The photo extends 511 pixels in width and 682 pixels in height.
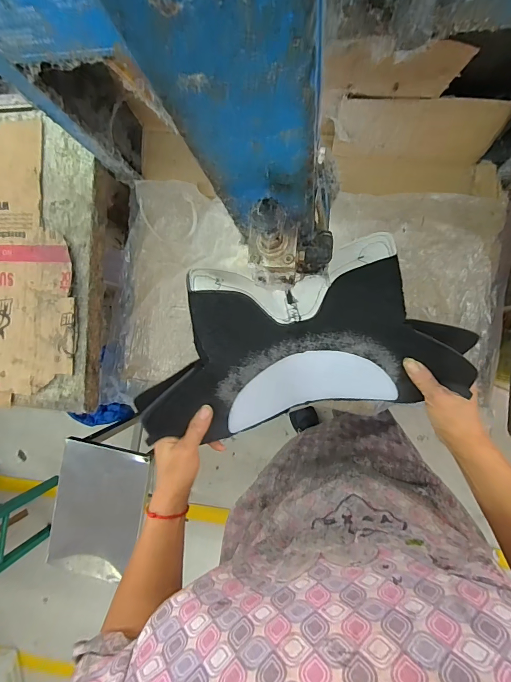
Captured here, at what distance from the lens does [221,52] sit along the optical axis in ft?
0.353

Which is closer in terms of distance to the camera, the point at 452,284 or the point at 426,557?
the point at 426,557

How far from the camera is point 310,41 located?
0.101 meters

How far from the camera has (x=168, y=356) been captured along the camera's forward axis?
67.2 cm

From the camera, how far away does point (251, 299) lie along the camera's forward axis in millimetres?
426

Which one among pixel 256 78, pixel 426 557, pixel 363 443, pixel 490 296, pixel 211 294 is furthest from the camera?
pixel 363 443

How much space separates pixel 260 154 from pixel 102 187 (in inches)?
21.53

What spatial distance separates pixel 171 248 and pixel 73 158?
0.214 metres

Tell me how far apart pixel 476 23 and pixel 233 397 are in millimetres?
414

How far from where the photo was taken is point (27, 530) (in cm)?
129.9

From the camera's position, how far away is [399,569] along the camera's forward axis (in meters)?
0.240

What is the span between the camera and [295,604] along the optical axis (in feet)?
0.748

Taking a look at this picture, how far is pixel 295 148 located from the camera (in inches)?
6.12

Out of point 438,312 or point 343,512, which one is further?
point 438,312

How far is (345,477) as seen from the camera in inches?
16.19

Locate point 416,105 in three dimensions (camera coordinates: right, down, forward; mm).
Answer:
(228, -332, 488)

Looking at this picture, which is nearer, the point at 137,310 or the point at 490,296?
the point at 490,296

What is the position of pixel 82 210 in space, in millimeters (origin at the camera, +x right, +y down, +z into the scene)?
(-293, -221, 587)

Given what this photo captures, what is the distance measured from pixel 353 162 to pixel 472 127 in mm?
172

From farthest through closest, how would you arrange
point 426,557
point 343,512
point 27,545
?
point 27,545 > point 343,512 > point 426,557

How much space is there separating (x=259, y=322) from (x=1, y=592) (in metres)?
1.745

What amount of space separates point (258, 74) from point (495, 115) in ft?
1.792

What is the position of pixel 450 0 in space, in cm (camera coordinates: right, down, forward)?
(15.5, -27.1, 27.5)
